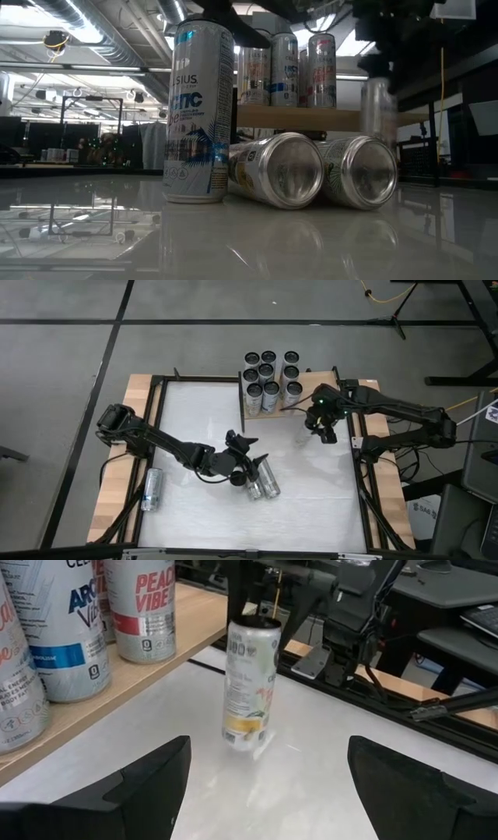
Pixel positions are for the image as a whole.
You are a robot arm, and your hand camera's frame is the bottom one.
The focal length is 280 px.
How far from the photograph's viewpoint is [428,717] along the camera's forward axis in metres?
0.465

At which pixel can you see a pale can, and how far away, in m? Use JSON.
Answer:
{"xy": [248, 681], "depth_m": 0.299}

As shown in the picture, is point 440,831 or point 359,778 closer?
point 440,831

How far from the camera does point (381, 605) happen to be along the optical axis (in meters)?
0.452

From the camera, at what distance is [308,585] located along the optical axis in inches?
10.74

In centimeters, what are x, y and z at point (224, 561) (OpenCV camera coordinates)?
(-2.5, -13.7, 27.4)

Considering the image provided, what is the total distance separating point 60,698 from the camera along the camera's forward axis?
201mm

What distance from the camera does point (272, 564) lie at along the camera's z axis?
27.2cm

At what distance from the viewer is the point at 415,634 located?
73.1cm

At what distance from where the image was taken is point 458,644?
0.669 meters

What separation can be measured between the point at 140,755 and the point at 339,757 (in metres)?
0.280

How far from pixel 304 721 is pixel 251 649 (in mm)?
227

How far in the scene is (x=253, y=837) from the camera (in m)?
0.304

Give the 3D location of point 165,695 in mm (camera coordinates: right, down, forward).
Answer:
(-143, -9, 476)

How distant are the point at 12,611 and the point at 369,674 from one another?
1.758ft

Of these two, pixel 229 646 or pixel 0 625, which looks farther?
pixel 229 646

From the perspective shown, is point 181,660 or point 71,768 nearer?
point 181,660

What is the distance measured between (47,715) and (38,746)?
2.2 cm
